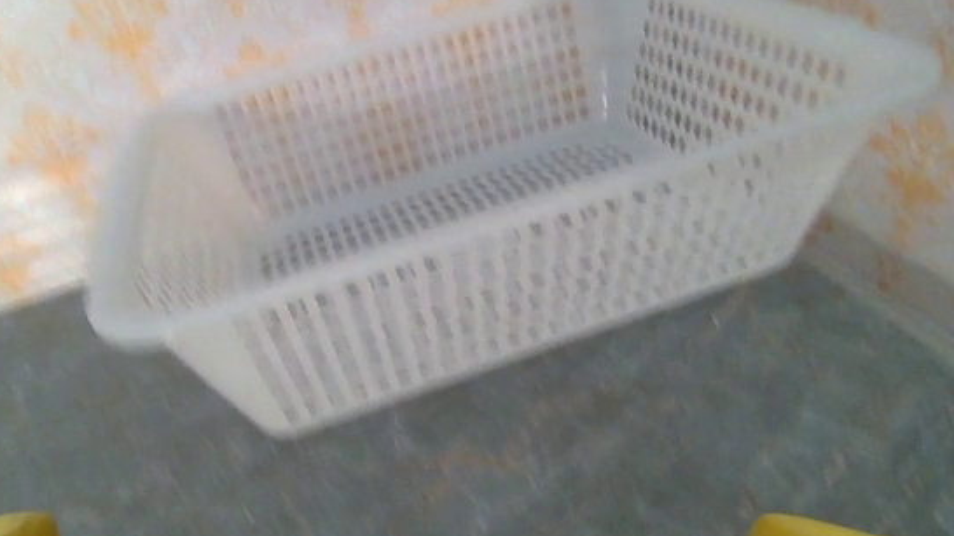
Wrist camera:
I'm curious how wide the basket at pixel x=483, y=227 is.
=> Something like 34.1 cm.
